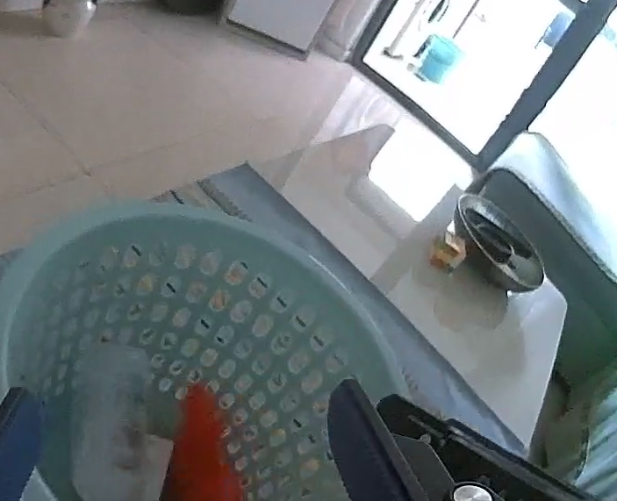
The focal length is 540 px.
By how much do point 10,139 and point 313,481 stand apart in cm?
120.2

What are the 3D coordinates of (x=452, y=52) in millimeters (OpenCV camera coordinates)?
(1022, -1314, 3403)

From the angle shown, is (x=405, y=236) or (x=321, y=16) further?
(x=321, y=16)

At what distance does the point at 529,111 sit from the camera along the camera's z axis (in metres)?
2.529

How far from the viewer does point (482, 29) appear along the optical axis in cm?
352.0

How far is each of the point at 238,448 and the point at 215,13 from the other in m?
2.376

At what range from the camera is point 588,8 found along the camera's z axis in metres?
2.170

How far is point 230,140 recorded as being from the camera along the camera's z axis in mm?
1699

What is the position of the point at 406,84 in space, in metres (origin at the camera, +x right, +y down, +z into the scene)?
(0.610, -0.964, 3.062)

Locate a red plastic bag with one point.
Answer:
[205,486]

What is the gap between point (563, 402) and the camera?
1.697 meters

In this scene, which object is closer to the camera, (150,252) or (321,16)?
(150,252)

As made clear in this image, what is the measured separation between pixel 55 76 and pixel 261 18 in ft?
4.000

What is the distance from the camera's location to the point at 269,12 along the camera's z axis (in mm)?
2364

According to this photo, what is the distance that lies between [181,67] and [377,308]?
4.654 feet

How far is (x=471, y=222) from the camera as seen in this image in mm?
1130

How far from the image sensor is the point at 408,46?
339.4 centimetres

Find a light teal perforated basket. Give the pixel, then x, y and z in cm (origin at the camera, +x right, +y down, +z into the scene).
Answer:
[47, 258], at (-13.7, 0.4, 26.3)

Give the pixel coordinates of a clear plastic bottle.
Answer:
(113, 425)
